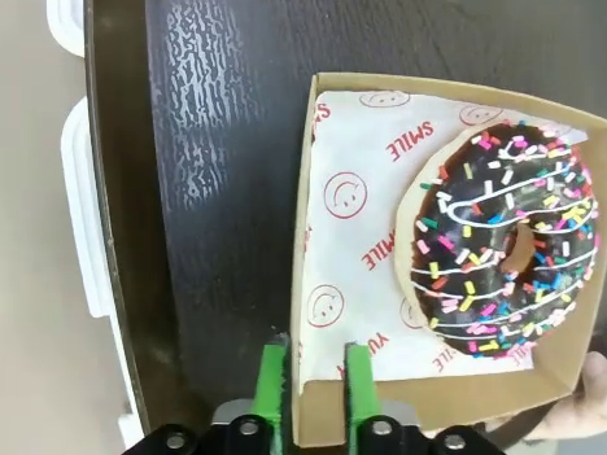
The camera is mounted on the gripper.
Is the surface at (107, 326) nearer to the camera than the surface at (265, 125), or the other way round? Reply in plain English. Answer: When the surface at (265, 125) and the surface at (107, 326) are compared by distance to the camera, the closer is the surface at (265, 125).
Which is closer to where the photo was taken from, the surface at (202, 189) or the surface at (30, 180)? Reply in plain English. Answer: Of the surface at (30, 180) and the surface at (202, 189), the one nearer the lens is the surface at (202, 189).
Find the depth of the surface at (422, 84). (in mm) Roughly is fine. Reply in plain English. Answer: The distance from the camera to the surface at (422, 84) is 149 millimeters.
